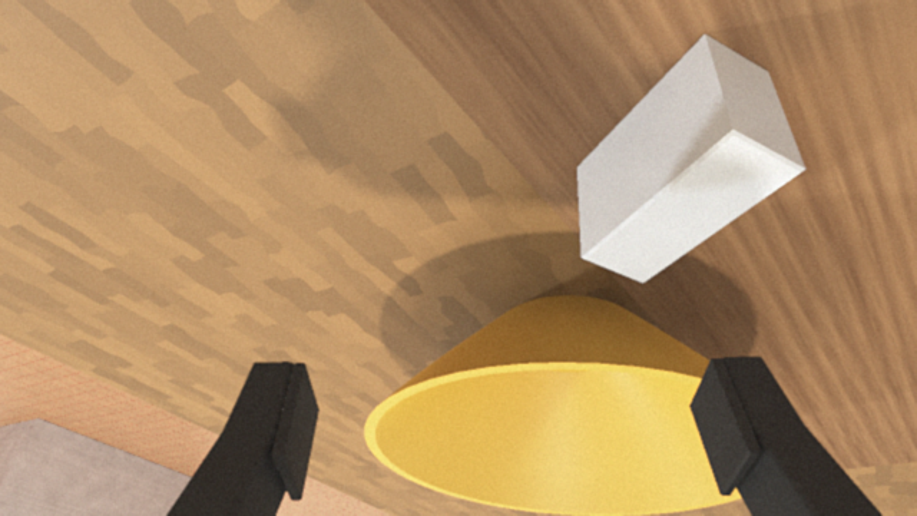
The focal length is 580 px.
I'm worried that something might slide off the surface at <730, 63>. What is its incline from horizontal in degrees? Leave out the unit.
90
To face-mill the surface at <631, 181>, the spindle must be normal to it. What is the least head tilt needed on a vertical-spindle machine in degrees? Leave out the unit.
90
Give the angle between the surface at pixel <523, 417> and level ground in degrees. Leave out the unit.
48
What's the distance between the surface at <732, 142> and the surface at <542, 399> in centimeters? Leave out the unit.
20
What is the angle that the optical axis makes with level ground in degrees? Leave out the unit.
37
